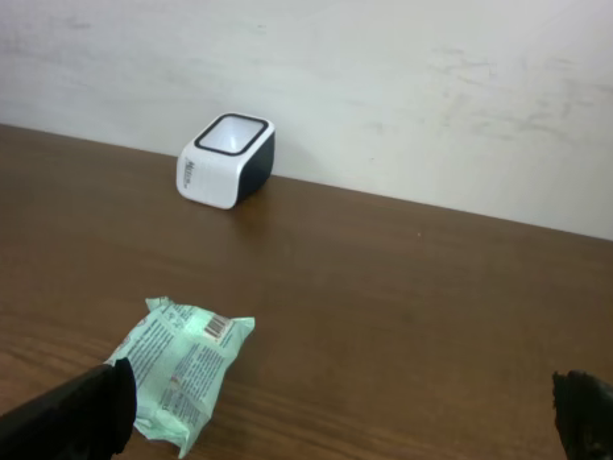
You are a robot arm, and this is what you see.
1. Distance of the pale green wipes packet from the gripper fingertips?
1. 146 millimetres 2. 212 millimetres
2.
